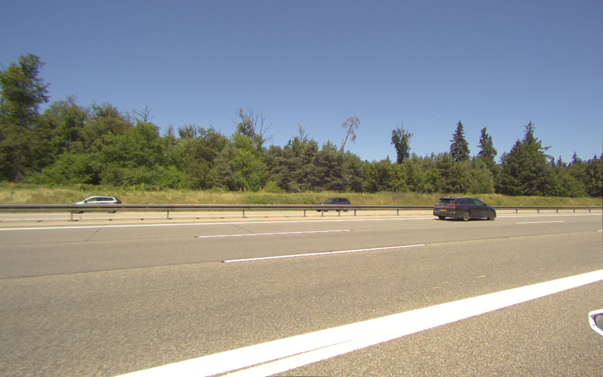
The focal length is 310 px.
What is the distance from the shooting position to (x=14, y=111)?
61.4 meters

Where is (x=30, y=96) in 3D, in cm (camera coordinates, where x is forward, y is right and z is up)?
(5563, -4910, 1629)

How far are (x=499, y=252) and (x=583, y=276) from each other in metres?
2.24

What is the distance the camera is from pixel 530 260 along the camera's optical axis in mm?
7064

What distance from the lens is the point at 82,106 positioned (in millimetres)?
69362

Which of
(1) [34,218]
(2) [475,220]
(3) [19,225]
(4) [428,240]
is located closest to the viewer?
(4) [428,240]

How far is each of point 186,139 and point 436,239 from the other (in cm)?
7739

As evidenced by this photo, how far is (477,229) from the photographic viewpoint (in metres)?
13.0

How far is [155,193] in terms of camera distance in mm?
36998

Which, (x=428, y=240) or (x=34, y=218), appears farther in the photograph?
(x=34, y=218)

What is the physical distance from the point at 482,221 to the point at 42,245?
18.8 m

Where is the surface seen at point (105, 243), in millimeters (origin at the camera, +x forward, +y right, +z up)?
(7909, -5070, -1280)

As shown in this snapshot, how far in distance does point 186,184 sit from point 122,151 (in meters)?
13.0

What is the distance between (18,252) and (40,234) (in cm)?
299

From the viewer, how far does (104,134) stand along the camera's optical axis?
5515 centimetres

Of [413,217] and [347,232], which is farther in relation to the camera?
[413,217]

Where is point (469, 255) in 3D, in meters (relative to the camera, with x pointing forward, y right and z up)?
(7.41, 3.97, -1.49)

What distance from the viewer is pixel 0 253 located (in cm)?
652

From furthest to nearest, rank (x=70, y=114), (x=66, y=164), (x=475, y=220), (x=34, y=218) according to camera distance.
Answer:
(x=70, y=114) > (x=66, y=164) > (x=475, y=220) > (x=34, y=218)

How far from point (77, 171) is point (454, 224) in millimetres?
58166

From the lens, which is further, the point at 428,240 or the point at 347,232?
the point at 347,232

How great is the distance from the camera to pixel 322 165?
64.1m

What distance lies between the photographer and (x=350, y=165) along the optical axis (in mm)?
73684
